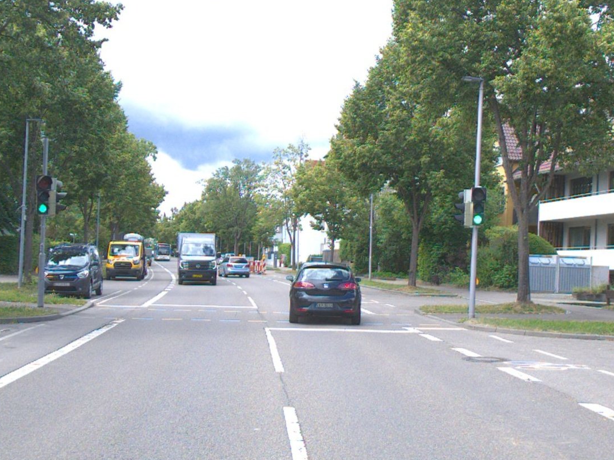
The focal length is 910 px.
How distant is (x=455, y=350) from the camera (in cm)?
1618

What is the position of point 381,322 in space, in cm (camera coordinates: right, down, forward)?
(187, 223, 2293)

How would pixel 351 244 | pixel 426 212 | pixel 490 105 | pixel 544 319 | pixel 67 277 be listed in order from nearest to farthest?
pixel 544 319
pixel 490 105
pixel 67 277
pixel 426 212
pixel 351 244

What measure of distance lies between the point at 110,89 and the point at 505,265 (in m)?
19.3

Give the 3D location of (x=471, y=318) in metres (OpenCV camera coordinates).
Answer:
(4.40, 2.26, 24.43)

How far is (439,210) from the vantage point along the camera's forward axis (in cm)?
5112

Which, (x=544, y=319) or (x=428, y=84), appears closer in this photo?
(x=544, y=319)

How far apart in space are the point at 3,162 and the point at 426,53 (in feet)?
56.5

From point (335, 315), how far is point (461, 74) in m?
9.61

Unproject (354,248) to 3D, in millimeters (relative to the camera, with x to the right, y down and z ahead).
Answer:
(3958, 1453, 75629)

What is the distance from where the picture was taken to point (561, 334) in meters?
19.3

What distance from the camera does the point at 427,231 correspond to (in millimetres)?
52168

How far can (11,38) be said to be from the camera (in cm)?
2082

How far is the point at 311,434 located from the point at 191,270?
131 ft

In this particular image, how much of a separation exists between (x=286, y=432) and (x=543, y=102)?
19.3 m

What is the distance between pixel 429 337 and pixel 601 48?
1063 cm

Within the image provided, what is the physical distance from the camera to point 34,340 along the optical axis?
53.3ft

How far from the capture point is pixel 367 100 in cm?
4316

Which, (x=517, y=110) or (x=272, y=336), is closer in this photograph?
(x=272, y=336)

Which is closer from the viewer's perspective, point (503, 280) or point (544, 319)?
point (544, 319)

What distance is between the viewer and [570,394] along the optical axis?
1087 centimetres

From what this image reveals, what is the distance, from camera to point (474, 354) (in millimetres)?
15429

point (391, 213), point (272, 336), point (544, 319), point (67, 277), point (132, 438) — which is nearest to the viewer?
point (132, 438)
